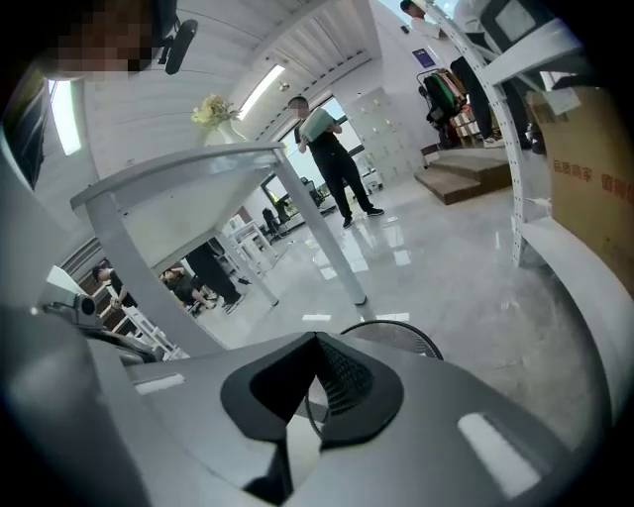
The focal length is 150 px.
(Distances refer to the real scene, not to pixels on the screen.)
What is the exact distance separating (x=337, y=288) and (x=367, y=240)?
57.8 cm

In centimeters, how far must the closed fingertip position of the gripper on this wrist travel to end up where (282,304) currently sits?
110.4

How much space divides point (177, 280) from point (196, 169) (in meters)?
3.260

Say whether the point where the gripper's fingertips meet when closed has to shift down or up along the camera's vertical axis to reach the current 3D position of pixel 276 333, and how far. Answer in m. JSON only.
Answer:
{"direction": "down", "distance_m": 0.413}

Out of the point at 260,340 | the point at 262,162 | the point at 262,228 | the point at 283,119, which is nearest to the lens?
the point at 262,162

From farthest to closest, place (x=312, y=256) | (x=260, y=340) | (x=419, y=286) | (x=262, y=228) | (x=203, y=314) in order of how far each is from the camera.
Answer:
1. (x=262, y=228)
2. (x=203, y=314)
3. (x=312, y=256)
4. (x=260, y=340)
5. (x=419, y=286)

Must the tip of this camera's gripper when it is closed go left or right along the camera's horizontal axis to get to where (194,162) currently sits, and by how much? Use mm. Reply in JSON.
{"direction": "left", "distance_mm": 243}

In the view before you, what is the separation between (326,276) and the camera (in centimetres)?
113.8

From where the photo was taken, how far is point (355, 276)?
2.150 ft

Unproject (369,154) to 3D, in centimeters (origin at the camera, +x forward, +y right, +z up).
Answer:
(248.3, 104.9, 199.4)

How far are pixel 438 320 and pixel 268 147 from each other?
79.9 cm

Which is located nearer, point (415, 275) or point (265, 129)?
point (415, 275)

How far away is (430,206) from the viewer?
3.603 ft

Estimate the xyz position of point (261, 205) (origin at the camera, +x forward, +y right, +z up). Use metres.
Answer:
(4.727, -1.837, 1.760)

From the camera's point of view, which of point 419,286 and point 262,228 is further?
point 262,228

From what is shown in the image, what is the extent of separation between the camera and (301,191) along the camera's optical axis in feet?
1.625

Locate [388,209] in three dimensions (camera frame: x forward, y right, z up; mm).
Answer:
(1611, 854, 567)

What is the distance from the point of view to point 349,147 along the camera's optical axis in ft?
10.045

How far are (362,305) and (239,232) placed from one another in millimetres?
2267

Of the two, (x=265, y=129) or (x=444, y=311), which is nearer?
(x=444, y=311)

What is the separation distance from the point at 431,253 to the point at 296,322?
33.33 inches

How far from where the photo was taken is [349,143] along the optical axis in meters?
3.009

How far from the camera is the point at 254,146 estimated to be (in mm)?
350

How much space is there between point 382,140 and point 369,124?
38.0 centimetres

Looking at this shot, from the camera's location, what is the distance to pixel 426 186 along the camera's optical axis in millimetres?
1470

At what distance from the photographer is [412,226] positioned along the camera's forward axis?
1.012 meters

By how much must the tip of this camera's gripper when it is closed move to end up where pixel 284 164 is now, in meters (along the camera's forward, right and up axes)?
(0.346, -0.097, 0.366)
